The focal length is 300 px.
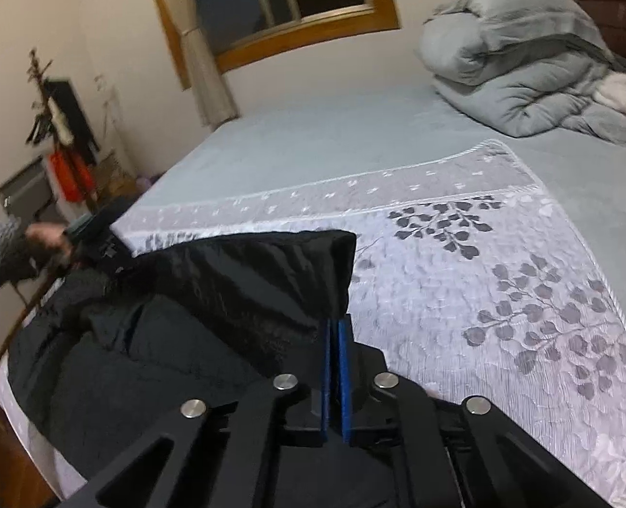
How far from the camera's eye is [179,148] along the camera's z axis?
2189 mm

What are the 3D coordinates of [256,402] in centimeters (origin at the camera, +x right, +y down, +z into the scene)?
(-1.5, 3.9, 7.0)

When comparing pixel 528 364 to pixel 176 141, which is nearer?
pixel 528 364

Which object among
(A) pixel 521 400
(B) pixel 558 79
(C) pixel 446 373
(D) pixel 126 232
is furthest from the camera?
(D) pixel 126 232

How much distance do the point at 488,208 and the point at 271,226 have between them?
0.38 m

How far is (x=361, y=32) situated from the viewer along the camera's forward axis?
1.42 meters

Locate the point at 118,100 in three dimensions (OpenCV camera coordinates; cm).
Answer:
(-177.4, -134.4, 196.1)

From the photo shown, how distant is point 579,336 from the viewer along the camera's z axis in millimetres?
189

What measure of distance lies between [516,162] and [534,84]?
31.6 cm

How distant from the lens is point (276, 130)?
1101mm

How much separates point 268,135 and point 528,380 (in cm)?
111.5

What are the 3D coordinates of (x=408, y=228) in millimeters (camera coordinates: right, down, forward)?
(139, -38, 416)

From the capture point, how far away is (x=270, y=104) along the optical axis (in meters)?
1.81

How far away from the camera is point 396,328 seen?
287mm

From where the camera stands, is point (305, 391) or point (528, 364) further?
point (528, 364)

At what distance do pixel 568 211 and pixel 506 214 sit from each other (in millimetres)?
107

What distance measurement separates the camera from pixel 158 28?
1.54 m

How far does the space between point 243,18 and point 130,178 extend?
1604mm

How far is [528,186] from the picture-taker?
0.39m

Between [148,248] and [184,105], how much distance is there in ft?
6.03

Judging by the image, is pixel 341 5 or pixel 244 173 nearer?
pixel 244 173

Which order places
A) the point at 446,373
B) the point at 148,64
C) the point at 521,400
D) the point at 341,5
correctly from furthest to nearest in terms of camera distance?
the point at 148,64 > the point at 341,5 > the point at 446,373 > the point at 521,400

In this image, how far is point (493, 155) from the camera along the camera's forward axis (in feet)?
1.55
